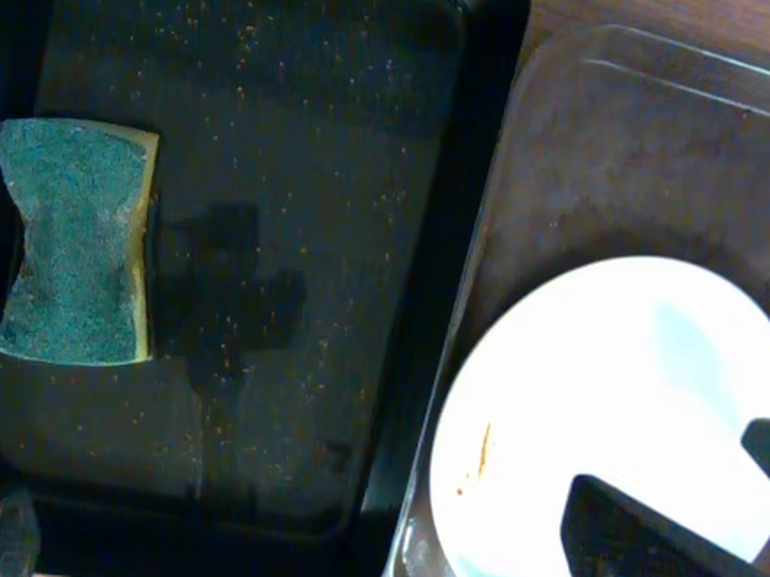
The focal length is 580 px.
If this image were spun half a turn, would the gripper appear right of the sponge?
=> No.
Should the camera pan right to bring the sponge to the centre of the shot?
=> No.
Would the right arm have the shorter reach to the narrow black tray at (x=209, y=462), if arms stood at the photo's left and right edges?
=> No.
